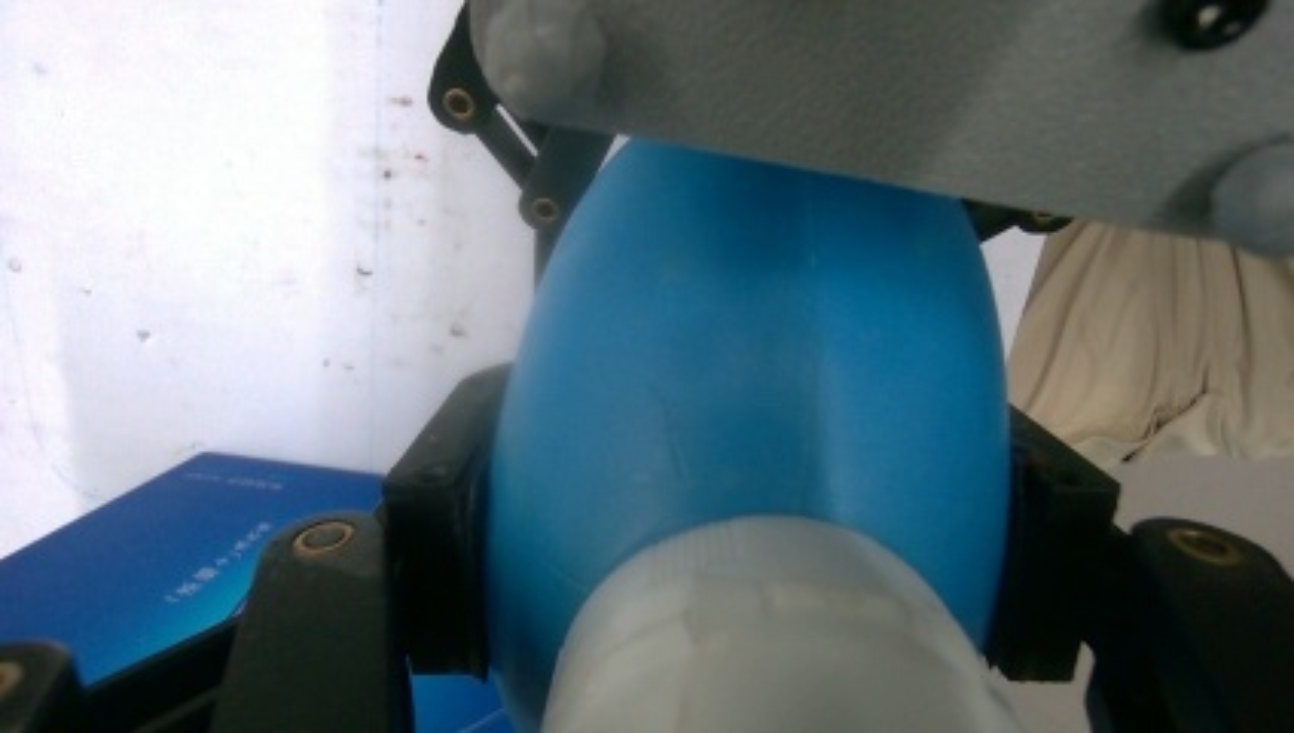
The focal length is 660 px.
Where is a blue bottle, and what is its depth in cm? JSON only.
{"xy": [758, 374], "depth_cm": 6.7}
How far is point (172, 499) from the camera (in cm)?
29.2
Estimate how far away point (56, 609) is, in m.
0.224
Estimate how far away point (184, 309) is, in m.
0.316
